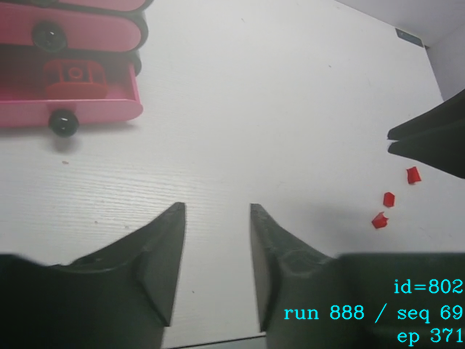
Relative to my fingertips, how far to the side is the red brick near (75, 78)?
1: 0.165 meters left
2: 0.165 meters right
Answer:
1
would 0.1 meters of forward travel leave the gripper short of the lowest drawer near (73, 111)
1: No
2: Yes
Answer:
2
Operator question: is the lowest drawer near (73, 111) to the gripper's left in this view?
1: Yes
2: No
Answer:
1
